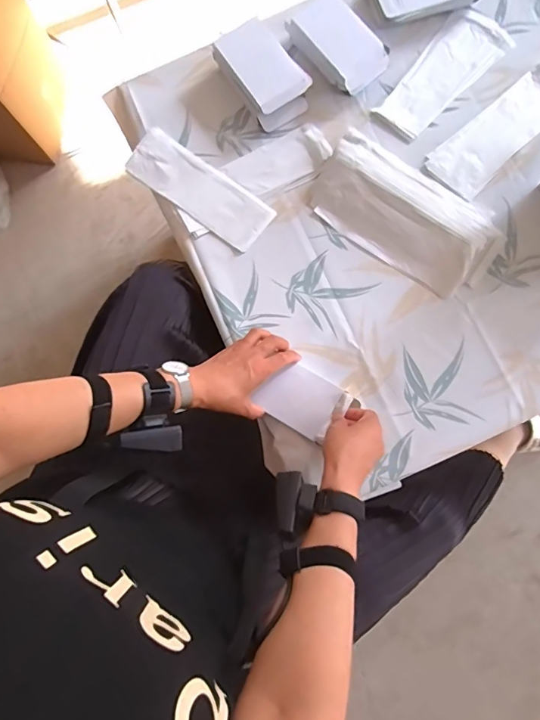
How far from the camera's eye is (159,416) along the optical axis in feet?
1.711

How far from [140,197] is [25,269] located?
0.385 metres

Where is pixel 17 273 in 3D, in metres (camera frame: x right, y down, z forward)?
(-0.712, -0.245, 1.281)

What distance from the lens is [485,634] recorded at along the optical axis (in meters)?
1.000

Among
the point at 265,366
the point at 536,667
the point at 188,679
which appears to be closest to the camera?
the point at 188,679

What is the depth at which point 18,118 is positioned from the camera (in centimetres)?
118.5

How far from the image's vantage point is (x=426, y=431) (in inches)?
24.87

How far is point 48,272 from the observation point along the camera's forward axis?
4.160 feet

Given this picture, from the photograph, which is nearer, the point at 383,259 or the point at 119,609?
the point at 119,609

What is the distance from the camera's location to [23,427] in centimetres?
40.3

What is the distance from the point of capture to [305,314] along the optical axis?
683mm

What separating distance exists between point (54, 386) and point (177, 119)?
1.780 ft

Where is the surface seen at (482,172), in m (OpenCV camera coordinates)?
(0.341, -0.300, 0.709)

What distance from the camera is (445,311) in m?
0.663

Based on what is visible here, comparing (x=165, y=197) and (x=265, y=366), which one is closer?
(x=265, y=366)

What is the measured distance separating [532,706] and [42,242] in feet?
5.612

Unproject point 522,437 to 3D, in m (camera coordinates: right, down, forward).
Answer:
(0.568, 0.174, 0.983)

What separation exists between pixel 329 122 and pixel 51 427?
65.1 centimetres

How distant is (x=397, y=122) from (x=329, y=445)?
0.550 metres

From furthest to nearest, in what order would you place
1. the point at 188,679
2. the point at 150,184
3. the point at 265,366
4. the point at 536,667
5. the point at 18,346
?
1. the point at 18,346
2. the point at 536,667
3. the point at 150,184
4. the point at 265,366
5. the point at 188,679

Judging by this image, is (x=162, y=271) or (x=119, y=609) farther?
(x=162, y=271)

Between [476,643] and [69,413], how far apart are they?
1067 millimetres

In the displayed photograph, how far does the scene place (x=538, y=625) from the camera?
995 mm
